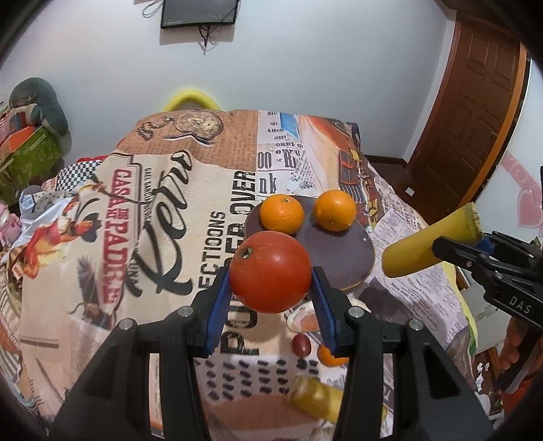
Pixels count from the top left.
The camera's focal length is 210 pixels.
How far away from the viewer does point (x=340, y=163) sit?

It's 45.7 cm away.

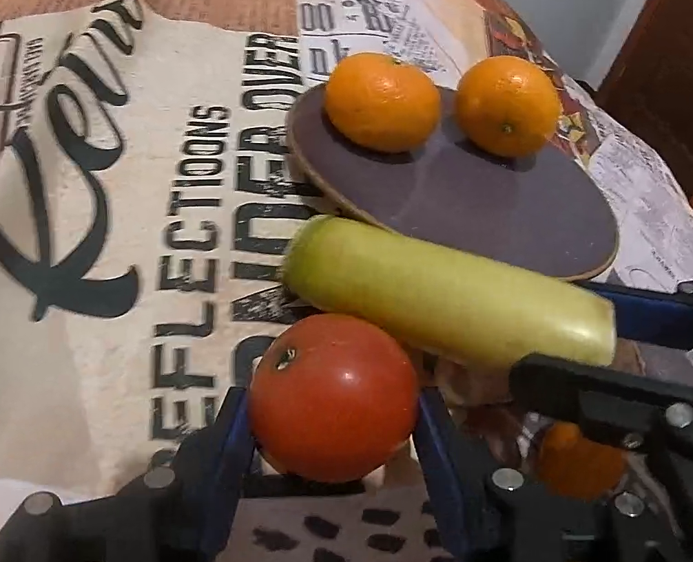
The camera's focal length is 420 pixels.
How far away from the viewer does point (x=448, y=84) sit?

It's 30.4 cm away.

